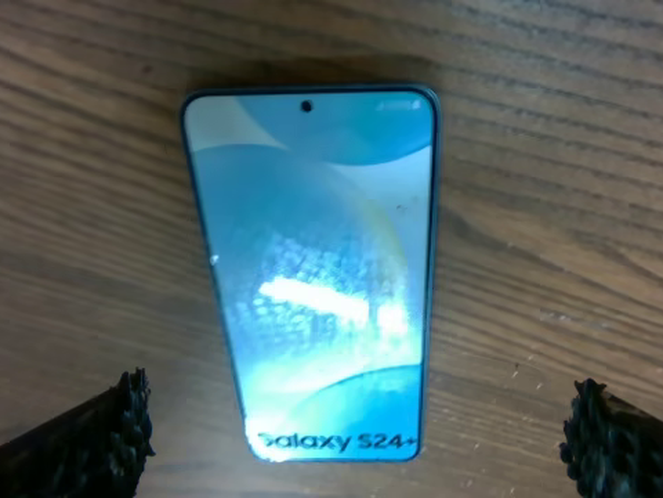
[request] The surface at (x=21, y=148) is how far from the camera (cm)?
[reply] 14.9 centimeters.
[request] Find out if the surface at (x=10, y=89) is farther than 5.6 centimeters from the camera
[reply] Yes.
[request] At what distance from the camera does the surface at (x=368, y=114) appear (cm)?
[reply] 12.6 centimeters.
[request] Distance of the surface at (x=405, y=367) from the lens (cm)?
[reply] 16.9 centimeters.
[request] what depth is the surface at (x=160, y=134) at
I need it in cm.
[reply] 14.3 centimeters.
[request] Distance of the surface at (x=84, y=464) from the lens (cm)?
[reply] 7.9 centimeters.
[request] What distance separates the surface at (x=160, y=134) from the surface at (x=21, y=148) (cm)?
[reply] 4.6 centimeters.
[request] Need depth of the surface at (x=549, y=47) from the camera. I need it in cm.
[reply] 12.3 centimeters.
